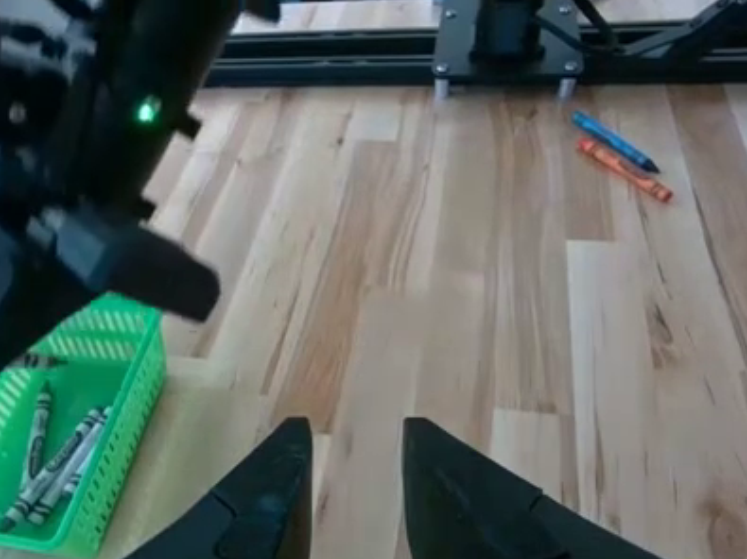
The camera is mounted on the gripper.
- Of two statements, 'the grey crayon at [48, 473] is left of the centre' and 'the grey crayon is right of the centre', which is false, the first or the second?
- the second
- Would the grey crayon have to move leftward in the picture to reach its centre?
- no
